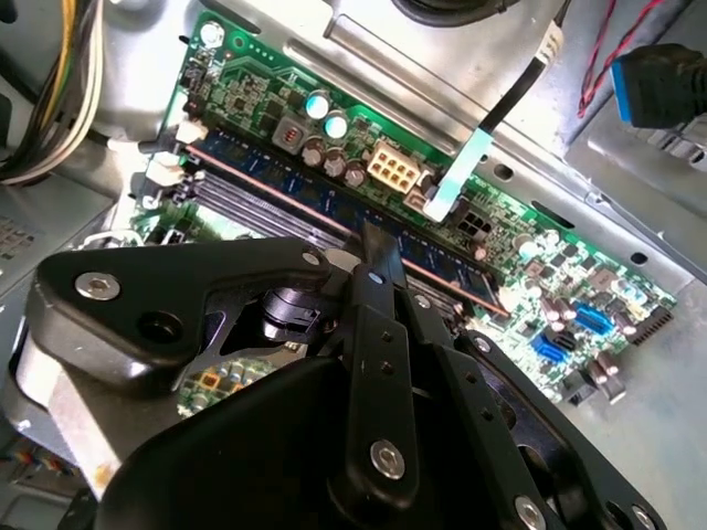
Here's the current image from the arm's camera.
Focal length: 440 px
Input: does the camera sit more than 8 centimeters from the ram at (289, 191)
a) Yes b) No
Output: a) Yes
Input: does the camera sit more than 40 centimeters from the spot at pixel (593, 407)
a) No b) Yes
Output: a) No
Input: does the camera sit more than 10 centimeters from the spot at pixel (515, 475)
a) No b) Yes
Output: a) No
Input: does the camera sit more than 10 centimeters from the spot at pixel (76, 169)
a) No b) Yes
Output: b) Yes
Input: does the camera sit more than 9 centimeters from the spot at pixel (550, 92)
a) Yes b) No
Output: a) Yes
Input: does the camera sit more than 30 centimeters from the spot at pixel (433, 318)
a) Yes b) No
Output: b) No
